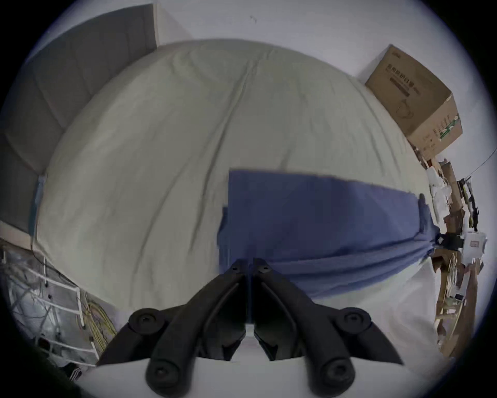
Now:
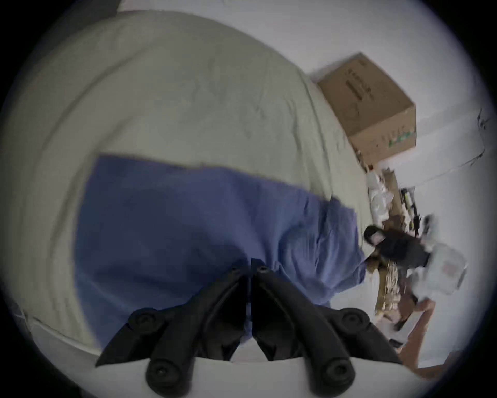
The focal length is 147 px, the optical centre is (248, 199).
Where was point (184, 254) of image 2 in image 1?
[352, 243]
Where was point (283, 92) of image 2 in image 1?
[356, 113]
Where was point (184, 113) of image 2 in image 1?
[323, 152]
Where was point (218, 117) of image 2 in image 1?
[340, 152]
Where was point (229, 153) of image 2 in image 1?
[354, 179]
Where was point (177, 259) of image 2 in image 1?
[349, 246]
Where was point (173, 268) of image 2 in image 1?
[347, 252]
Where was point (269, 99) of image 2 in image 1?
[354, 125]
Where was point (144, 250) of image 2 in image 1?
[334, 244]
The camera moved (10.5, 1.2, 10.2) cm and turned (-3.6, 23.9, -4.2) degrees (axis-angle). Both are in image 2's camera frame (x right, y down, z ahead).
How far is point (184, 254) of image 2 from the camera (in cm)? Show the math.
In image 1: (352, 243)
Lens distortion: too large to triangulate
Estimated depth ≈ 10.1 cm
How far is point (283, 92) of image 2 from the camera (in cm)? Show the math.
In image 1: (356, 113)
Lens distortion: too large to triangulate
Estimated depth ≈ 31.4 cm
